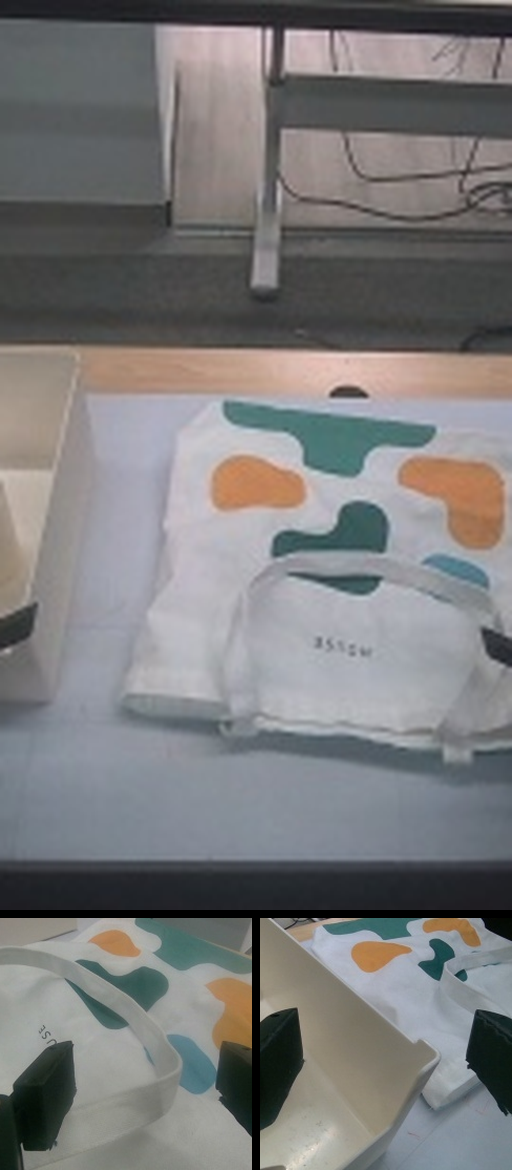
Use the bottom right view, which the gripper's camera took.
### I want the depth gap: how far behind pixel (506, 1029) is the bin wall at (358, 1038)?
roughly 0.091 metres

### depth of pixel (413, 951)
roughly 0.355 metres

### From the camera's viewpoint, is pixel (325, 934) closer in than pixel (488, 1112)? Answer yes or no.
no

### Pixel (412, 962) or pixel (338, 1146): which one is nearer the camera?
pixel (338, 1146)

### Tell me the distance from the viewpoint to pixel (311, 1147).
roughly 0.202 metres

